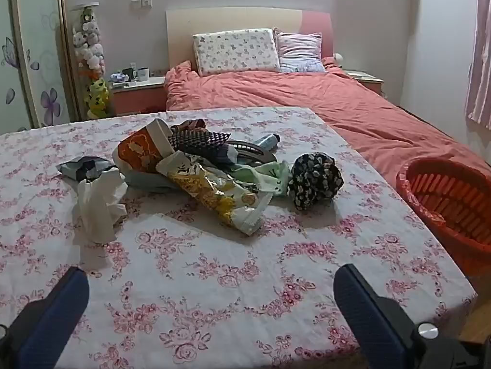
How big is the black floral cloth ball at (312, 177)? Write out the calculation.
Actual size ≈ 6.1 cm
Edges: (302, 154), (322, 200)
Size in pixels = √((322 - 302)² + (200 - 154)²) = 50 px
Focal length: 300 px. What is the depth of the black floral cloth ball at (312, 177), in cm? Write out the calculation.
Distance = focal length × actual size / size in pixels = 300 × 6.1 / 50 = 36.6 cm
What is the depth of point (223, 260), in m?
0.289
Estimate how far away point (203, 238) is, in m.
0.316
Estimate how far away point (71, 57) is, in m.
2.076
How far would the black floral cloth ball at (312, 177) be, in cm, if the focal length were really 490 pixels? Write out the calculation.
Distance = focal length × actual size / size in pixels = 490 × 6.1 / 50 = 59.8 cm
